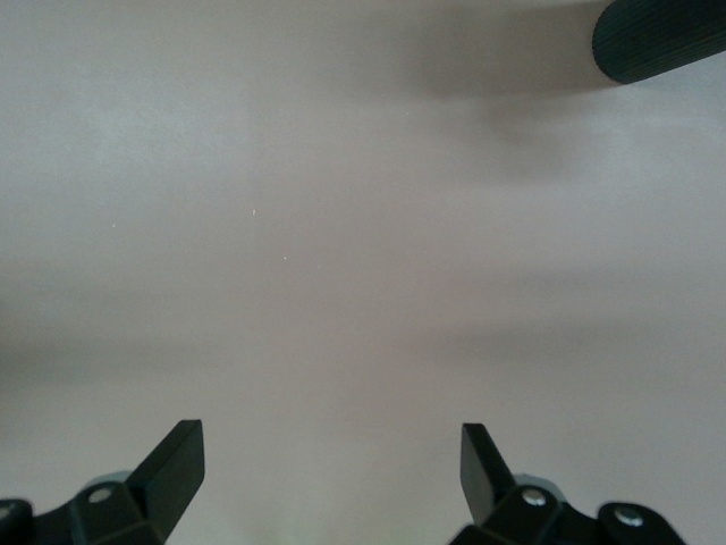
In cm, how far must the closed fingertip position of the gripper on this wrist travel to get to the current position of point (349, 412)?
44.9

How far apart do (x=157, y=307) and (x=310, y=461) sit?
0.962ft

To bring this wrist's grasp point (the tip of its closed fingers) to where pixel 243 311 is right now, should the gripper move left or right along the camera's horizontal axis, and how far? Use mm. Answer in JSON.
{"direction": "left", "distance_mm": 145}

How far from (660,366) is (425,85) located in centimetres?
48.4

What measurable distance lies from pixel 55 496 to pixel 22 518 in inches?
26.67

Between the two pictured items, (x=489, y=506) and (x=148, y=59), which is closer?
(x=489, y=506)

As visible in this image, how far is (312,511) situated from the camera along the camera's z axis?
0.627 meters

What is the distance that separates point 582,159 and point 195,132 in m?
0.463

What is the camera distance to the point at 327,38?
0.493m

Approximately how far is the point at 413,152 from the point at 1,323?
0.561 m

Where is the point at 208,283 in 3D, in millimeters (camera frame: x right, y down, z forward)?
(-198, 11, 550)

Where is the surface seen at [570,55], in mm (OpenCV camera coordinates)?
(237, -254, 504)

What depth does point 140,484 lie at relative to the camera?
0.374 ft

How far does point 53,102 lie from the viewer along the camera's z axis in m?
0.500

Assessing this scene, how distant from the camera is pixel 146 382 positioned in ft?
1.892

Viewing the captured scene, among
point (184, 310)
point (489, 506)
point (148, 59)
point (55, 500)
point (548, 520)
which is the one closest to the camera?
point (548, 520)

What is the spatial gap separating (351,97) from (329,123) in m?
0.039

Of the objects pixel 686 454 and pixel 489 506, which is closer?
pixel 489 506

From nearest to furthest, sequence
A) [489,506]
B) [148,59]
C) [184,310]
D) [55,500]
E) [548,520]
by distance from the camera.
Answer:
[548,520]
[489,506]
[148,59]
[184,310]
[55,500]

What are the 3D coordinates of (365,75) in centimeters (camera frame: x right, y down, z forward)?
(0.0, -22.8, 50.3)

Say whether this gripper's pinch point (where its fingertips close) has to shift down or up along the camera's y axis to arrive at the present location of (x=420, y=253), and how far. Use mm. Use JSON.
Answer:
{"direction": "up", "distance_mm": 85}

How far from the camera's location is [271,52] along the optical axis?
1.623 feet

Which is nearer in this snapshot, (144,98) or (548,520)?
(548,520)

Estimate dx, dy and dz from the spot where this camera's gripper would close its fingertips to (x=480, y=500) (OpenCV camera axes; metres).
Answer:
(0.044, 0.005, -0.038)

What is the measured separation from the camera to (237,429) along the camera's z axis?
0.595 metres

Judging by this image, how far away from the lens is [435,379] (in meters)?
0.587

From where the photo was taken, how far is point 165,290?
0.551m
